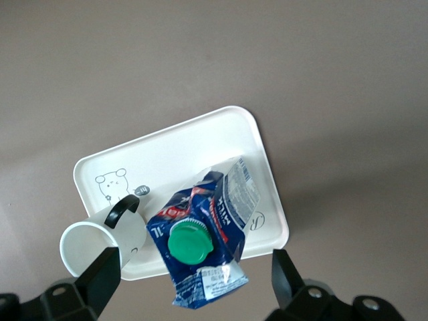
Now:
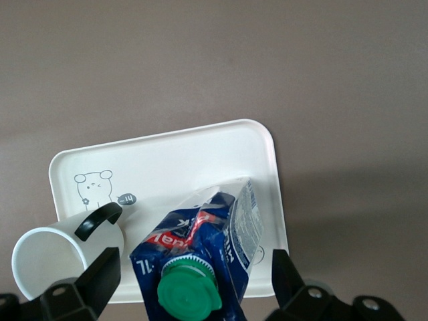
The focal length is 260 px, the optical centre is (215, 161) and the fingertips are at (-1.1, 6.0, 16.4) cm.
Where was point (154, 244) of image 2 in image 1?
[162, 216]
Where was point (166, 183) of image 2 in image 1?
[171, 171]
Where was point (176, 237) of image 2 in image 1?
[179, 210]
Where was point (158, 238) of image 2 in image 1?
[165, 212]
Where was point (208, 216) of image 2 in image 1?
[199, 189]
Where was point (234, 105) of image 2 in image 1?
[218, 95]
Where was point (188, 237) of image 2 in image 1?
[188, 208]
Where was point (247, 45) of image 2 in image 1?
[220, 41]
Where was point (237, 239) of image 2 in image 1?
[232, 207]
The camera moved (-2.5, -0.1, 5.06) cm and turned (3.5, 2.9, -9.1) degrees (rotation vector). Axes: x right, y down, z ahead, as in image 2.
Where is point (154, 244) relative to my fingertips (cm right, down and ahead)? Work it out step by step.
In image 1: (162, 216)
Lens distortion: small
With the camera's turn undone = (162, 216) rotated by (-3.5, -2.9, 9.1) degrees = (138, 223)
Shift in y = 223 - 244 = -21 px
Pixels from centre = 223 - 161 = 62 px
Depth = (focal length * move down - pixels from centre * move ahead) / shift = (260 * (-0.1) - 62 * 5.06) / (-21) = (-26 - 313.72) / (-21) = -339.72 / (-21) = 16.2 cm
Right of the camera = (x - centre x) * depth / focal length = (154 - 215) * 16.2 / 260 = -3.8 cm
Down from the camera = (y - centre y) * depth / focal length = (244 - 161) * 16.2 / 260 = 5.2 cm
From the fingertips = (right, down, depth) - fingertips = (-3.8, 5.2, 16.2) - (-1.1, 6.0, 16.4) = (-2.7, -0.8, -0.2) cm
Between the fingers? maybe
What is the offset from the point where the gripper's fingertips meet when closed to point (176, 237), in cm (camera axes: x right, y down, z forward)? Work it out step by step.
In image 1: (179, 210)
Lens distortion: small
With the camera's turn undone = (179, 210) rotated by (-3.5, -2.9, 9.1) degrees = (156, 220)
Shift in x = 156 - 176 = -20 px
Pixels from centre = 156 - 215 = -59 px
Depth = (focal length * move right - pixels from centre * move ahead) / shift = (260 * (-2.5) - (-59) * 5.06) / (-20) = (-650 - (-298.54)) / (-20) = -351.46 / (-20) = 17.6 cm
Right of the camera = (x - centre x) * depth / focal length = (176 - 215) * 17.6 / 260 = -2.6 cm
Down from the camera = (y - centre y) * depth / focal length = (237 - 161) * 17.6 / 260 = 5.1 cm
From the fingertips = (right, down, depth) - fingertips = (-2.6, 5.1, 17.6) - (-1.1, 6.0, 16.4) = (-1.5, -0.9, 1.2) cm
Between the fingers? maybe
